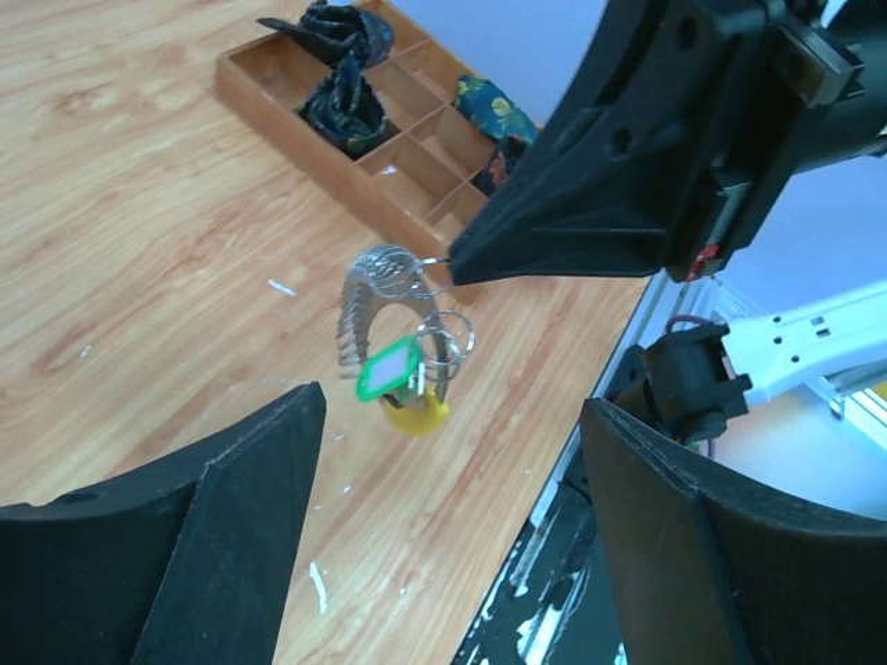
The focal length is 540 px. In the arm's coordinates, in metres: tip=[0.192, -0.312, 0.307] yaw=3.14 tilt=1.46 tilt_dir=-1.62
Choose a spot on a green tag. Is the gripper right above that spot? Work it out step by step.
Green tag: at (390, 370)
Where the gripper would land: (302, 574)
Gap right in the picture ~ -0.002 m
Gap up in the picture ~ 0.046 m
Picture right, in the arm's axes = (cos(yaw), sin(yaw)) = (cos(3.14), sin(3.14)) = (-1.000, 0.002)
Picture up, in the arm's axes = (-sin(yaw), cos(yaw)) = (-0.002, -1.000)
Move = gap right * picture right + gap up * picture up = -0.002 * (-1.000, 0.002) + 0.046 * (-0.002, -1.000) = (0.002, -0.046) m
Target = tip + move = (0.192, -0.312) + (0.002, -0.046) = (0.194, -0.358) m
Distance to move = sqrt(0.002**2 + (-0.046)**2) = 0.046 m
Lined up (within 0.02 m)? 0.046 >= 0.02, so no
